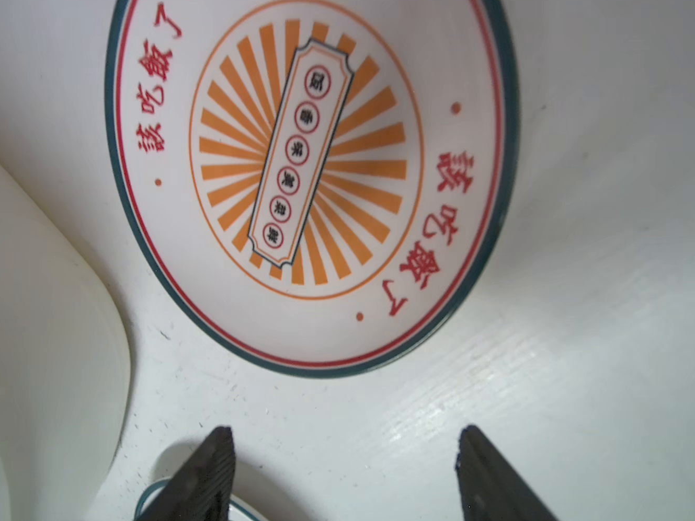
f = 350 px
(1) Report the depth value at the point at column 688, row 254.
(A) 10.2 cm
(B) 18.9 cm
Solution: A
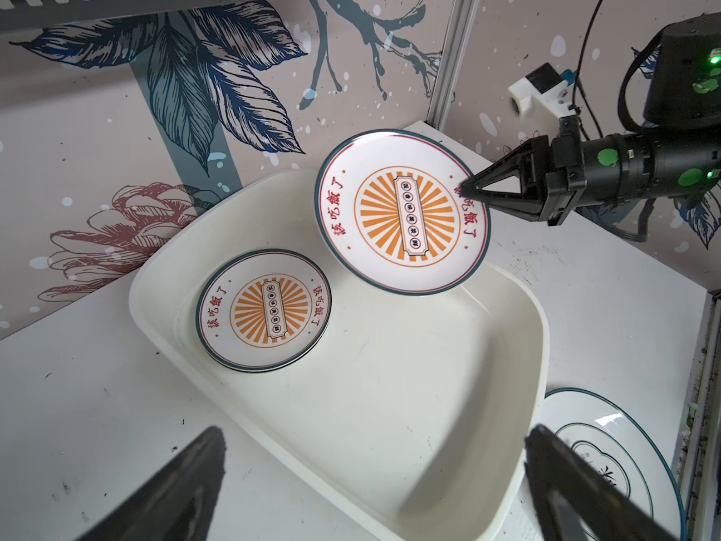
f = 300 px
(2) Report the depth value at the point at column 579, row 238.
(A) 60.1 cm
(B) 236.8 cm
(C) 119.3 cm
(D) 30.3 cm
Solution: A
